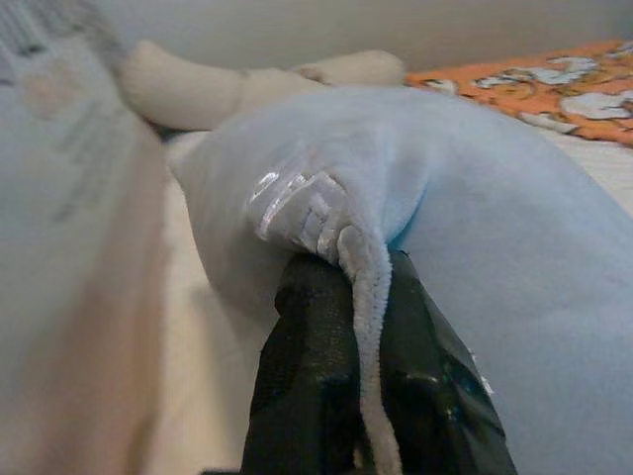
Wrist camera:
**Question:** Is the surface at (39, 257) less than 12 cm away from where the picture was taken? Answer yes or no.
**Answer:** no

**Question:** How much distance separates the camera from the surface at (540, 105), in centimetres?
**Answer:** That's 88 cm.

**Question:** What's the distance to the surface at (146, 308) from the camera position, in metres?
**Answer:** Its depth is about 0.41 m.

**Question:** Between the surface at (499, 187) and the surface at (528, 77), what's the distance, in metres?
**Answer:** They're about 1.14 m apart.

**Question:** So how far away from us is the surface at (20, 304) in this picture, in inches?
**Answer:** Somewhere near 9 in.

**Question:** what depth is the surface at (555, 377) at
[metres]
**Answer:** It's roughly 0.09 m from the lens.

